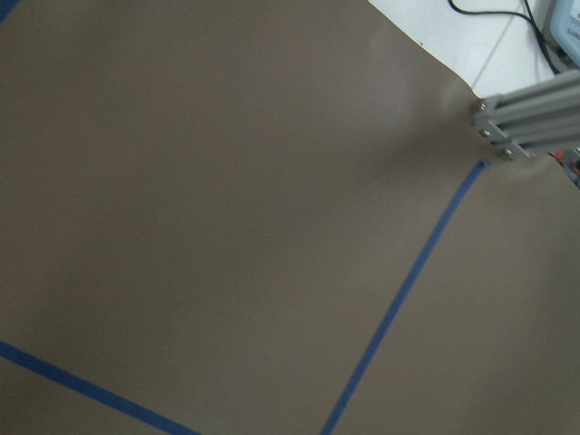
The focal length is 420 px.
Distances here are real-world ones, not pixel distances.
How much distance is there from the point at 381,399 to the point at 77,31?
0.402 metres

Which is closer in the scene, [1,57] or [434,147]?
[1,57]

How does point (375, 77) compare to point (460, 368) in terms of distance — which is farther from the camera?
point (460, 368)

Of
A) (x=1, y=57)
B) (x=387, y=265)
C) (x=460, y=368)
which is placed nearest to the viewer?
(x=1, y=57)

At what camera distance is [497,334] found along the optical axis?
0.435m

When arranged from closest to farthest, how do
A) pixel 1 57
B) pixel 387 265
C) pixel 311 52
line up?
1. pixel 1 57
2. pixel 311 52
3. pixel 387 265

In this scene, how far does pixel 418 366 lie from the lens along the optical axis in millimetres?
407

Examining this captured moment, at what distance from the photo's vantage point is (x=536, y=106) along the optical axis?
1.146 feet

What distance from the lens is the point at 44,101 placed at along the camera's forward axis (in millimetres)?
305

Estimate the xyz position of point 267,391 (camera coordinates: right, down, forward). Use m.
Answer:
(-0.019, 0.149, 0.363)

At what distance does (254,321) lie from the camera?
35.7cm

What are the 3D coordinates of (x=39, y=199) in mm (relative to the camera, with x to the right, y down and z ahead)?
(-183, -14, 306)

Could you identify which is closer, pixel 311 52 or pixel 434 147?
pixel 311 52

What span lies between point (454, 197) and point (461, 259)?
0.206 ft

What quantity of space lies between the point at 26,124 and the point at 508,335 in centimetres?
48.0

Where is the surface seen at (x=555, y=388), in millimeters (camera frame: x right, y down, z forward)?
(292, 187, 462)

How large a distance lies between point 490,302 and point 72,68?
432 millimetres

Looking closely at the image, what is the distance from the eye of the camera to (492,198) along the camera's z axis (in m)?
0.426

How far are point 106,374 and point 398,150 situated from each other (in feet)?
1.020

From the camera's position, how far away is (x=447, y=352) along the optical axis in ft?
1.368

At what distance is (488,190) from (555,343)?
7.54 inches

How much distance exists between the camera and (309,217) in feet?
1.207

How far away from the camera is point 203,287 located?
0.343m
